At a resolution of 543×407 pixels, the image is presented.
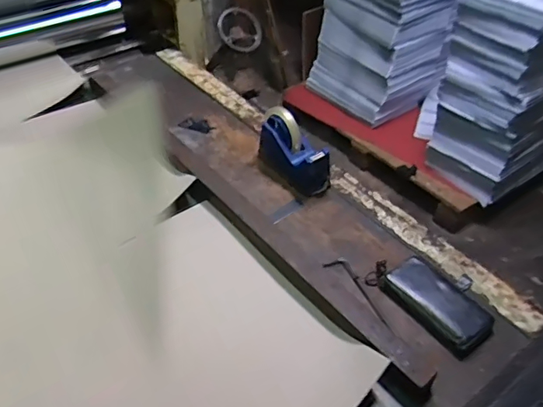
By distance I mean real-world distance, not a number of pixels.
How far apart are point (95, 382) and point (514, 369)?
23.29 inches

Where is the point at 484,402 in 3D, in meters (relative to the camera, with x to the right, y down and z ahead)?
(0.269, 0.252, 0.627)

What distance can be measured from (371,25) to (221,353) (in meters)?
1.764

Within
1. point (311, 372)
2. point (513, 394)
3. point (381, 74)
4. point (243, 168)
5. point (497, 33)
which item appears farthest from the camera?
point (381, 74)

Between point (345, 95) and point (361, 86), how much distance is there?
11.5cm

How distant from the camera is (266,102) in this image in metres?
2.594

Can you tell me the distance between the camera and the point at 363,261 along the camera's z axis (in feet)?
2.622

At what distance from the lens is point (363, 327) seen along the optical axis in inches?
26.43

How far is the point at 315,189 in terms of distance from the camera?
3.001ft

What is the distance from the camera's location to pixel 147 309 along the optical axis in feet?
2.640

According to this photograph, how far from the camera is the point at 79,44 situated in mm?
1294

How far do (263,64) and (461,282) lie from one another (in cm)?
215.3

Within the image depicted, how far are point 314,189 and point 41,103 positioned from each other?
27.08 inches

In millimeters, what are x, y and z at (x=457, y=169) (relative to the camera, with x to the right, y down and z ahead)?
(758, -137, 2013)

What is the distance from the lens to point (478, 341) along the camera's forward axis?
69.4cm

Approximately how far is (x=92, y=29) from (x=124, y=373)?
0.934 m

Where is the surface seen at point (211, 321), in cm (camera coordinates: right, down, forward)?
(-9.4, 18.6, 78.2)

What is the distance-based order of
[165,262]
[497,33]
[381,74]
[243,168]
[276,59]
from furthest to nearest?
1. [276,59]
2. [381,74]
3. [497,33]
4. [243,168]
5. [165,262]

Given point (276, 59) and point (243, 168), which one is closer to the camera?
point (243, 168)

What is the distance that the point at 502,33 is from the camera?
1.627 meters

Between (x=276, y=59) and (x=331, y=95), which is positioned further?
(x=276, y=59)

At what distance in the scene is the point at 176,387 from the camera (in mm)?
743
